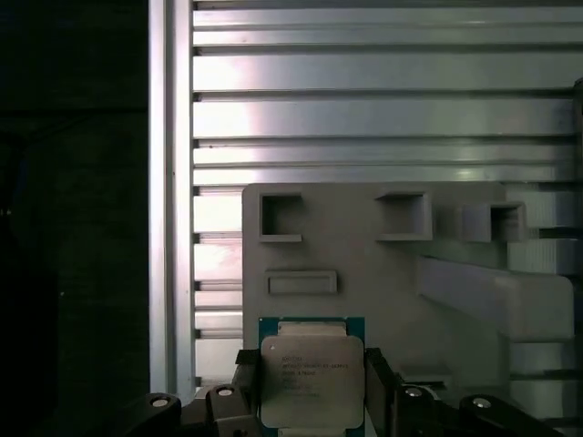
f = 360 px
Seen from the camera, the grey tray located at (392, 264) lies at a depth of 11.6 inches.
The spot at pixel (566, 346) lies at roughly 11.9 inches from the camera.
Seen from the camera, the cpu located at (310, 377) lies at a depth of 5.9 inches.
